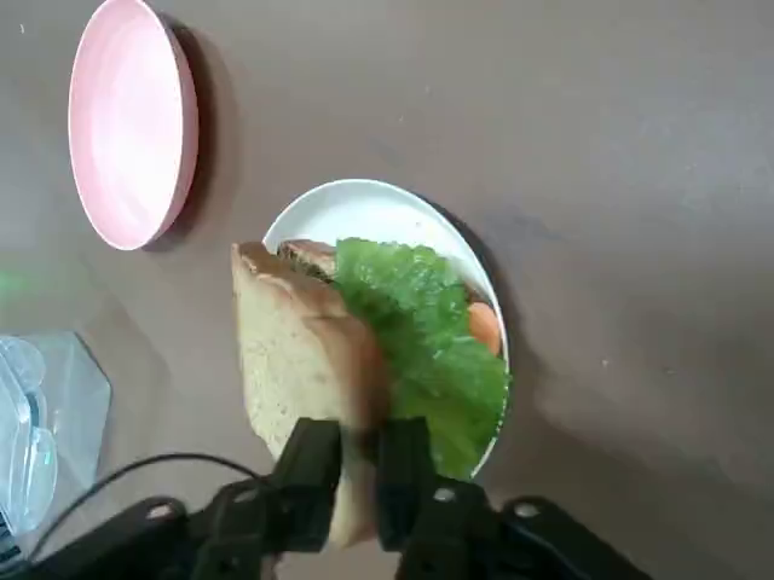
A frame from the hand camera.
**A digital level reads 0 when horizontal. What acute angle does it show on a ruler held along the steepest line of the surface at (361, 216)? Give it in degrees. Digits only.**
18

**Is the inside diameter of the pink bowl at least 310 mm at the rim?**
No.

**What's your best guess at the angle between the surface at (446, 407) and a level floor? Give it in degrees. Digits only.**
20

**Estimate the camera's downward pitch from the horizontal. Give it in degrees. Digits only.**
52

